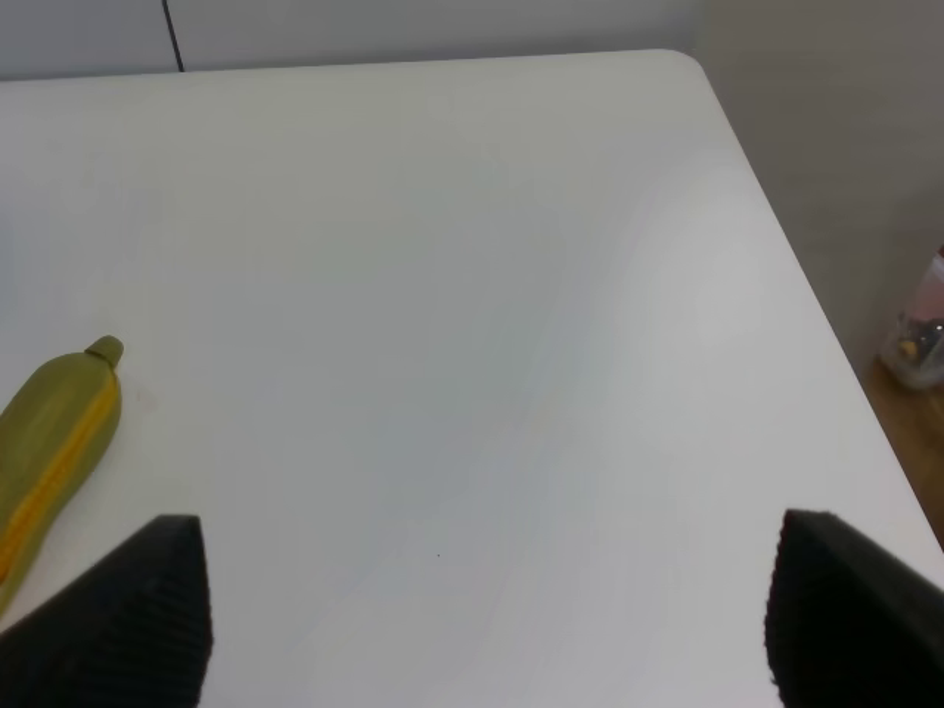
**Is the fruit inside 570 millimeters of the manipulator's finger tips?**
Yes

